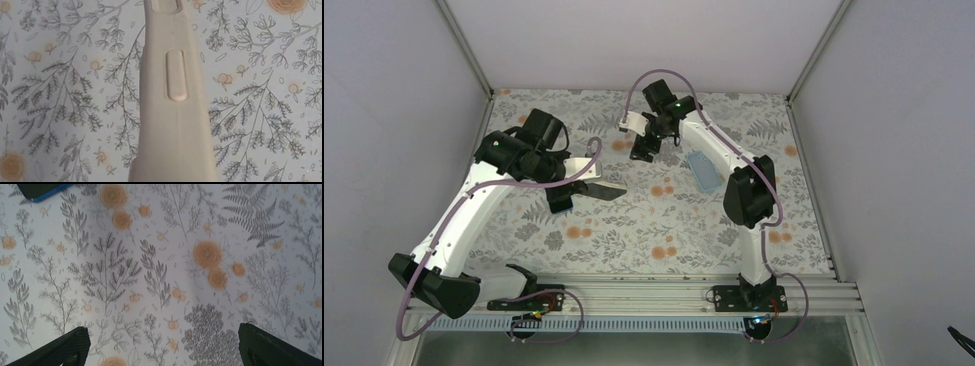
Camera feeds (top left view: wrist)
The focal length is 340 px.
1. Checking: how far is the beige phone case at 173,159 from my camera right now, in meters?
0.052m
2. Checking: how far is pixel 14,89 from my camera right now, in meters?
0.363m
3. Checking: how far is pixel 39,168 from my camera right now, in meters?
0.348m
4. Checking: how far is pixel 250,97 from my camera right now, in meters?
0.338m
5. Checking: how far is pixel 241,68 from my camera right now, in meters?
0.343m
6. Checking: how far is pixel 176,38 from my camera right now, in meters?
0.079m
